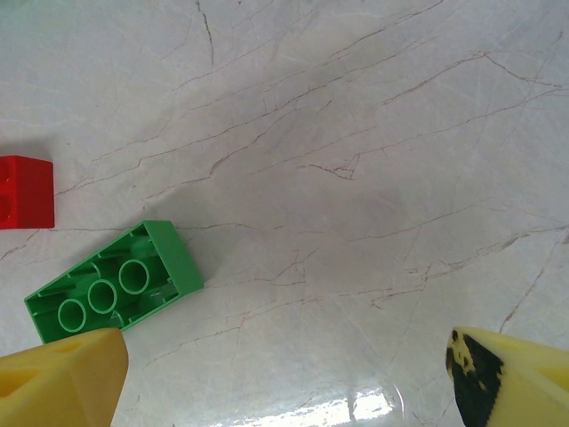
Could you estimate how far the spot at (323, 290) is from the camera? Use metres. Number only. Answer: 0.135
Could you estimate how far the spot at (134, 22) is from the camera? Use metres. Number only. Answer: 0.157
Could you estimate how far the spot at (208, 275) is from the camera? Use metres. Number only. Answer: 0.146
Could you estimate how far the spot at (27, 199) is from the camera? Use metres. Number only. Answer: 0.151
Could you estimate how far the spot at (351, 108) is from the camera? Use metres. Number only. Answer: 0.135
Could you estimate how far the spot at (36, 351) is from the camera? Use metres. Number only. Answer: 0.076
